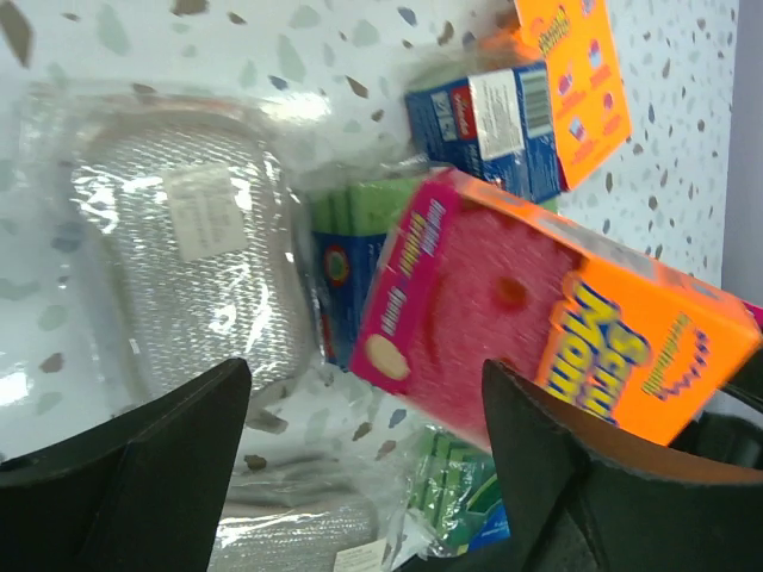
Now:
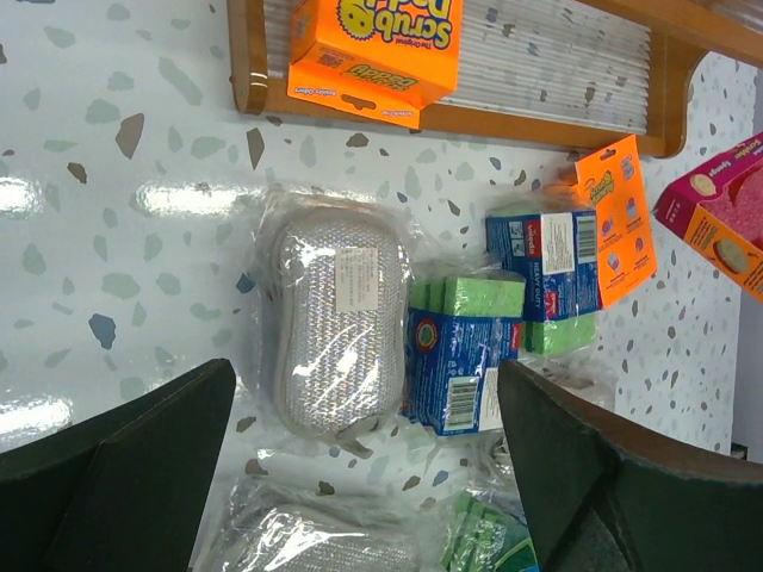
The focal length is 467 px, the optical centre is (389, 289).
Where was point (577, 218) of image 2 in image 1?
[521, 76]
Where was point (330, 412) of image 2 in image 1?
hidden
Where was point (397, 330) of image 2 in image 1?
[287, 269]
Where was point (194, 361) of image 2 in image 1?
[20, 355]
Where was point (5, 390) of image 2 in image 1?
out of view
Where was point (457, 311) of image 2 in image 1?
[368, 230]
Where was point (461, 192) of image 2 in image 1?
[365, 63]
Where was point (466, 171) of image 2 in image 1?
[367, 32]
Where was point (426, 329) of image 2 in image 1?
[335, 258]
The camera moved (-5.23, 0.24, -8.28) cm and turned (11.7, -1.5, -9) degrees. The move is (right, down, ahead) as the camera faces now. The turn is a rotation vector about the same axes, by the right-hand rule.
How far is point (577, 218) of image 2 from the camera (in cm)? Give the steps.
In image 1: (521, 76)
Lens distortion: small
Without the rotation = (521, 76) rotated by (-11.7, 1.5, 9) degrees = (548, 203)
Shift in x = 548 − 577 = -29 px
Pixels from centre = 548 − 389 = 159 px
Depth = (focal length × move right − pixels from centre × move ahead) / shift = (467 × (-5.23) − 159 × (-8.28)) / (-29) = (-2442.41 − (-1316.52)) / (-29) = -1125.89 / (-29) = 38.8 cm
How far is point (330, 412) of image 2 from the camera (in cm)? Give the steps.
In image 1: hidden, so can't triangulate
Depth by eye ≈ 29.6 cm
